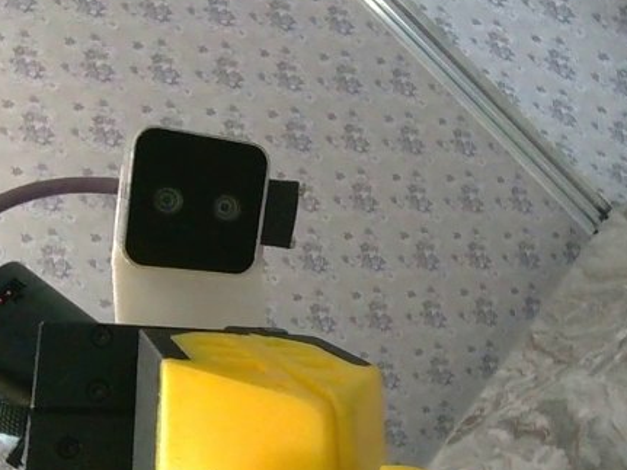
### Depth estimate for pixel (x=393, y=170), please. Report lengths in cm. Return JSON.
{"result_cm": 83.8}

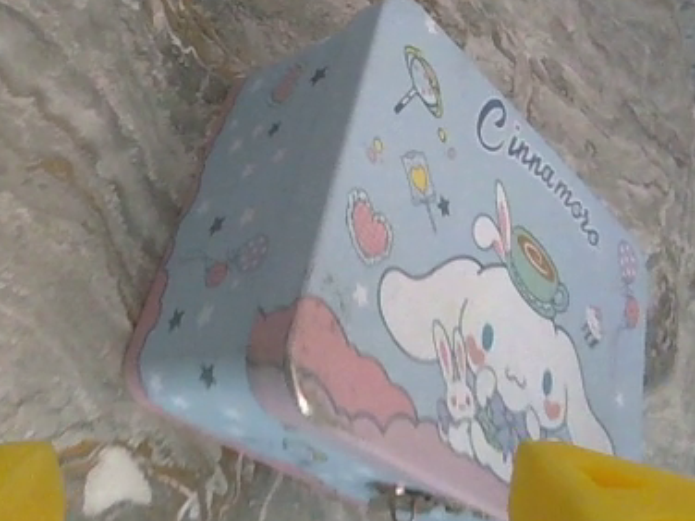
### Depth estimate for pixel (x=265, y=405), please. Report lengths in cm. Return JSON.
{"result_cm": 16.8}

